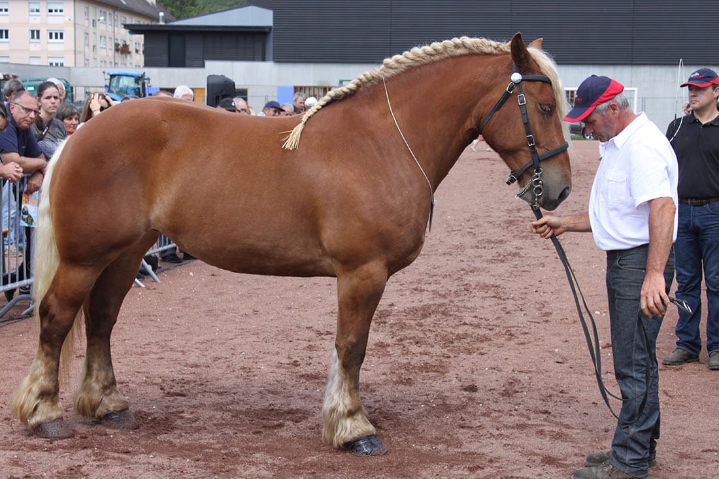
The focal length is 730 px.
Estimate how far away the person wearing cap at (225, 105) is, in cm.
1087.5
